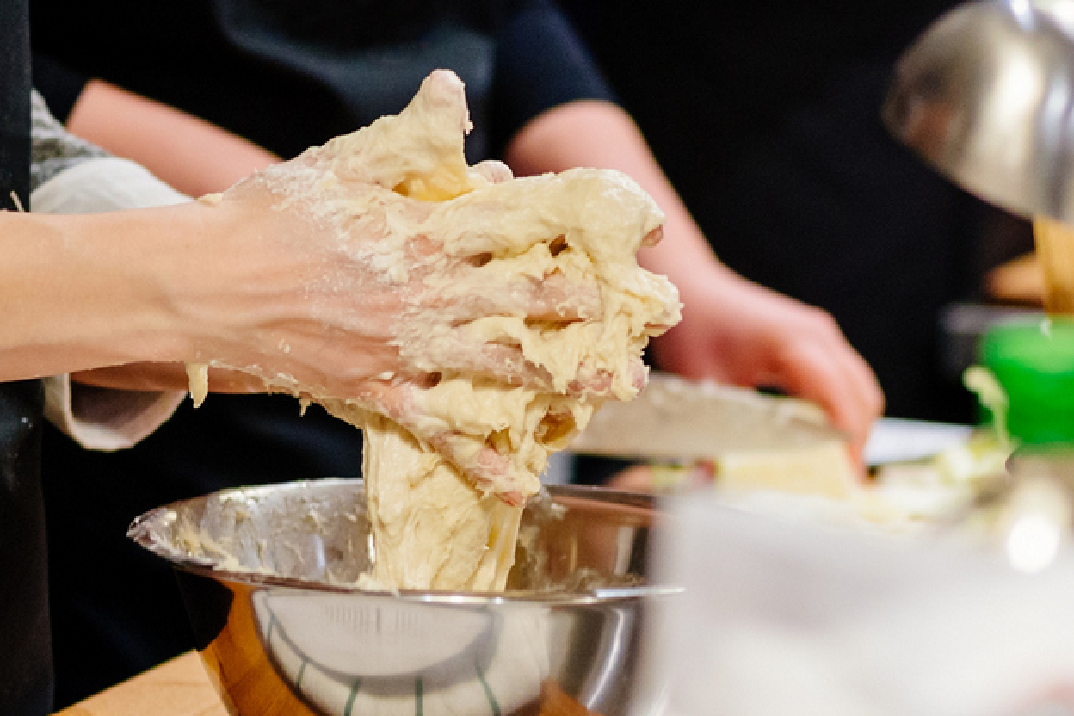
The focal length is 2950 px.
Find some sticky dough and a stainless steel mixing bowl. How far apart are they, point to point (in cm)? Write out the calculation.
Sticky dough: at (491, 317), depth ≈ 112.6 cm
Stainless steel mixing bowl: at (417, 651), depth ≈ 111.1 cm
Difference across the image ≈ 13.0 cm
Depth difference = 112.6 - 111.1 = 1.5 cm
Distance = √(difference across the image² + depth difference²) = √(13.0² + 1.5²) = 13.1 cm
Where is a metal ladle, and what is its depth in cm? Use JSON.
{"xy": [1061, 133], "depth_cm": 75.5}
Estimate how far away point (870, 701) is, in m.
0.66
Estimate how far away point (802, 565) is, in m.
0.67
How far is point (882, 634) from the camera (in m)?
0.65
